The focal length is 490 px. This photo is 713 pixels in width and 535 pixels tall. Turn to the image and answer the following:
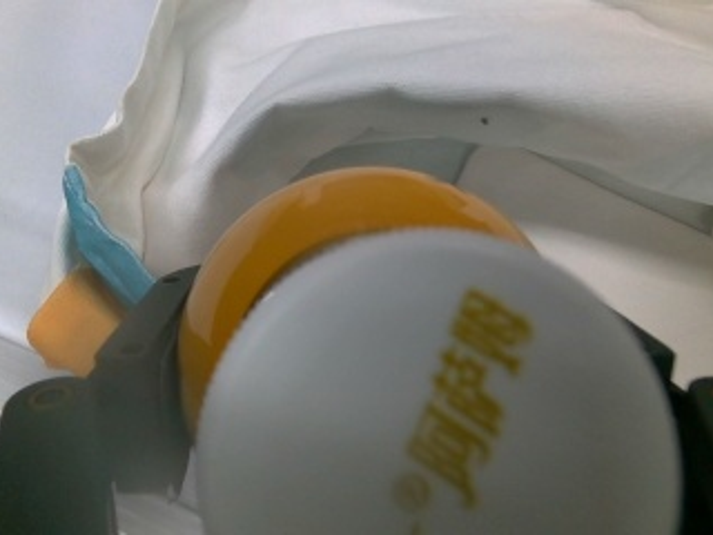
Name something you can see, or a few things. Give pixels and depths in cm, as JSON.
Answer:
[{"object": "white cap", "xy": [433, 391], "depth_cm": 6.1}]

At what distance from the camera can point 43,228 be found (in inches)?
8.92

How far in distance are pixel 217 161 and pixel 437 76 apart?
0.239 ft

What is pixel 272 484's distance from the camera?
5.8 centimetres

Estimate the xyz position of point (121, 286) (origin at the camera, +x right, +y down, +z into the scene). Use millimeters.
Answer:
(-77, 6, 152)

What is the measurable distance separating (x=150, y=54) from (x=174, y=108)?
0.091 feet

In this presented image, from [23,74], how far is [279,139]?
6.47 inches

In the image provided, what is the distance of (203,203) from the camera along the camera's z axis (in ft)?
0.522

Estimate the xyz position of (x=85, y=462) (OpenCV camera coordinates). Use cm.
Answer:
(-3.5, 2.5, 6.0)

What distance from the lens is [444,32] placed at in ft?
0.518

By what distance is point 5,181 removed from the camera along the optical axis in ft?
0.744

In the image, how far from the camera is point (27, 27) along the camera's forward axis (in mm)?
230

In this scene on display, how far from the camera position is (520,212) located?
0.769ft

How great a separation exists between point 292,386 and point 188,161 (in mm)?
129

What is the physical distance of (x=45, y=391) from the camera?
72mm

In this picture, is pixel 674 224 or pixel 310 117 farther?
pixel 674 224

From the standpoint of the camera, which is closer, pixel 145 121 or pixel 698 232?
pixel 145 121

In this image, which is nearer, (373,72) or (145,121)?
(373,72)
